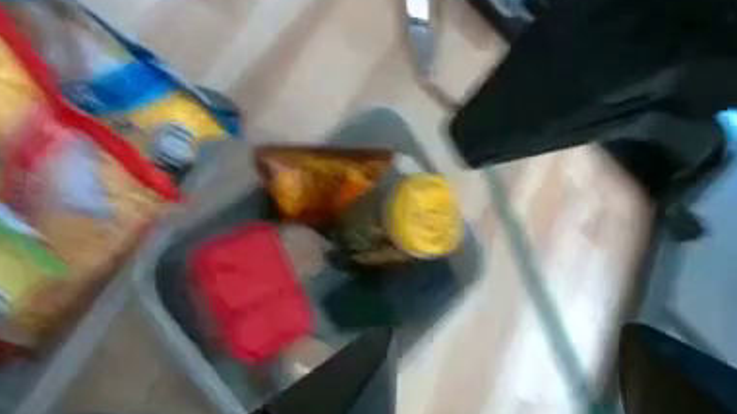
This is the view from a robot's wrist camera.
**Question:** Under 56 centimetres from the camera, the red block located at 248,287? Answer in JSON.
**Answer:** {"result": true}

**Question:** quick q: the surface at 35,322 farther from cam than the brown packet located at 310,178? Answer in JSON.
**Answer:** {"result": false}

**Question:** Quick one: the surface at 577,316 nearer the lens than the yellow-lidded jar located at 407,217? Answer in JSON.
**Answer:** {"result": false}

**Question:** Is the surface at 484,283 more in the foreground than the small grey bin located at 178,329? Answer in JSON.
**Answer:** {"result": false}

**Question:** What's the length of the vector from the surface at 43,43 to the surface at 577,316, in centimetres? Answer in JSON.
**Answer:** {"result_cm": 47.7}

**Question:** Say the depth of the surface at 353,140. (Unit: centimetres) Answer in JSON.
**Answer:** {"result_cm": 48.8}

